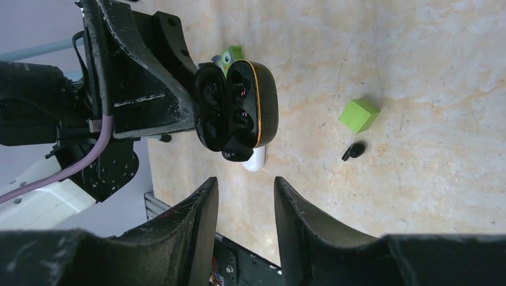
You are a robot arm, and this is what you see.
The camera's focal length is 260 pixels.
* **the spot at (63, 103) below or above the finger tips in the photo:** above
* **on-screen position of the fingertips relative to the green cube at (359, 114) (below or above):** below
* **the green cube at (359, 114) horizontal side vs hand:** right
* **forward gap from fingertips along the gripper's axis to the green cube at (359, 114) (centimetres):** 10.5
